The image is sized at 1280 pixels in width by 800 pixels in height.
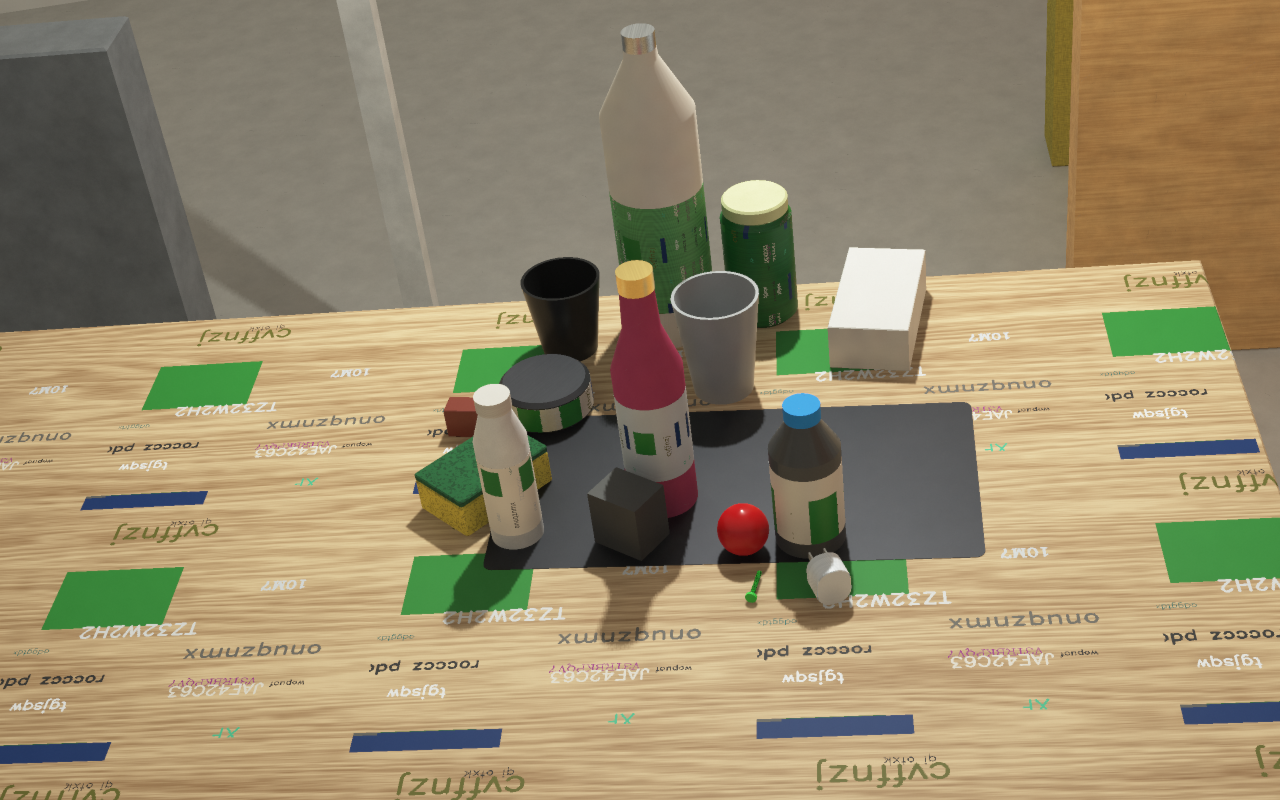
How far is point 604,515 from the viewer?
5.050 feet

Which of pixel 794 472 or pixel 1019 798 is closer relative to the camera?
pixel 1019 798

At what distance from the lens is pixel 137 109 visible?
269.4 cm

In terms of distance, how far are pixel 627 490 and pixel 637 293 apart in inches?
6.79

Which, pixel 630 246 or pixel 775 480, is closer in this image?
pixel 775 480

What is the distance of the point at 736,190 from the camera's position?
1.756 metres

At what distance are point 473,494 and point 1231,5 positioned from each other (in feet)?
5.398

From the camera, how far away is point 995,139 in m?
3.717

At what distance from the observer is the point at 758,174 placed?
3.707 metres

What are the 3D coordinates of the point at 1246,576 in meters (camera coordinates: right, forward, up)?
(0.472, 1.450, -0.137)

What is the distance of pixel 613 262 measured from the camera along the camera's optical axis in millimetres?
3499

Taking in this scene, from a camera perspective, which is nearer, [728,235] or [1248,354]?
[728,235]

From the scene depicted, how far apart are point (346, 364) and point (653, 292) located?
0.462 m

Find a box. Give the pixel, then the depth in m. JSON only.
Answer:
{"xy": [877, 309], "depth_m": 1.721}

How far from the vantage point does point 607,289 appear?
3.425 metres

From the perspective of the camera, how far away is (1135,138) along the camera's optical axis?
9.327ft

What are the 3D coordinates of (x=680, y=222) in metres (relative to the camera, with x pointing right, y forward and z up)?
(0.037, 1.712, 0.163)

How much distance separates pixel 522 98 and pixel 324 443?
2469mm
